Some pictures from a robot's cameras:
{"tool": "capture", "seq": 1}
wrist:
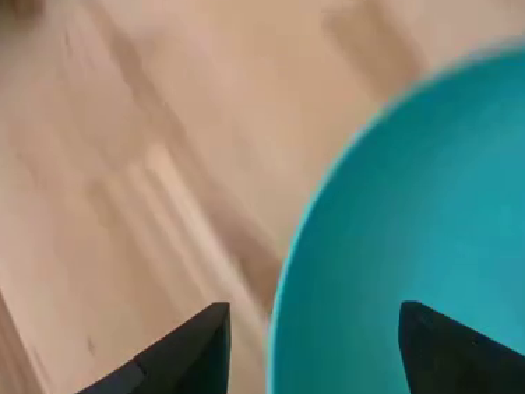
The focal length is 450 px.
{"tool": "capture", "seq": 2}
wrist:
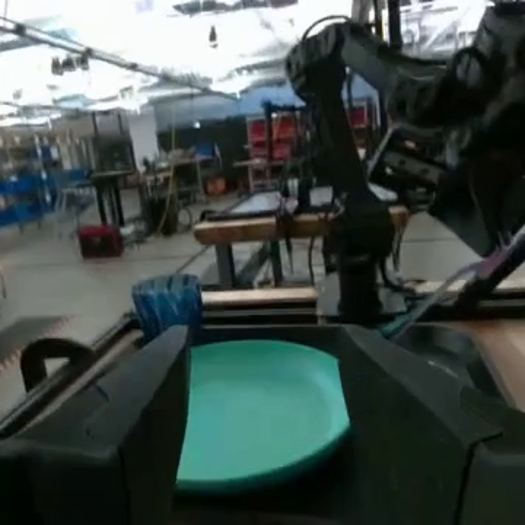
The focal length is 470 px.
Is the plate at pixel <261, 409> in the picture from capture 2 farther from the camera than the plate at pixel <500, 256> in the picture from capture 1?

Yes.

